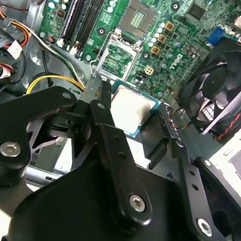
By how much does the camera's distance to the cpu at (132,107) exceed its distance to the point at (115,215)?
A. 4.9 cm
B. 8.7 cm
B

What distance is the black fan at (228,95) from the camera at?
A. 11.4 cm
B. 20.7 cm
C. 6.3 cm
B

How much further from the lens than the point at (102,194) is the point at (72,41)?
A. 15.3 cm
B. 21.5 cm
B

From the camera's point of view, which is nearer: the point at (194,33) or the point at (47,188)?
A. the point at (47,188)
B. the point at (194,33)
A

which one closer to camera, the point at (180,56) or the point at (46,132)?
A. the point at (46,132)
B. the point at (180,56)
A

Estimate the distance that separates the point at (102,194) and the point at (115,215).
1.0 cm.

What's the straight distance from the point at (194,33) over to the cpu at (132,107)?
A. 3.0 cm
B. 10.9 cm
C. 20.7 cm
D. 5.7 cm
C

